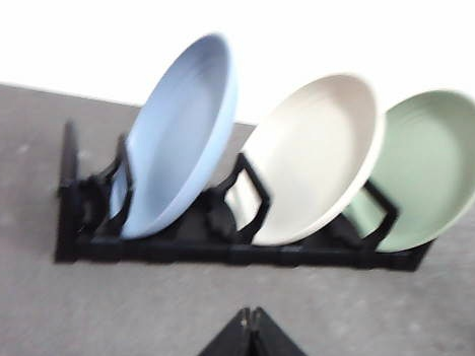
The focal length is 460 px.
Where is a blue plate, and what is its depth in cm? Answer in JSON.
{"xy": [179, 135], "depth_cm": 45.6}
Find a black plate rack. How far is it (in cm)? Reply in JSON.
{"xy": [204, 234], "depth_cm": 48.8}
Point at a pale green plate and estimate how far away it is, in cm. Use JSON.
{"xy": [431, 168], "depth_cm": 53.5}
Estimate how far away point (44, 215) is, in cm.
44.5
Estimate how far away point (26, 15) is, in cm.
63.1
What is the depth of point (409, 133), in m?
0.573
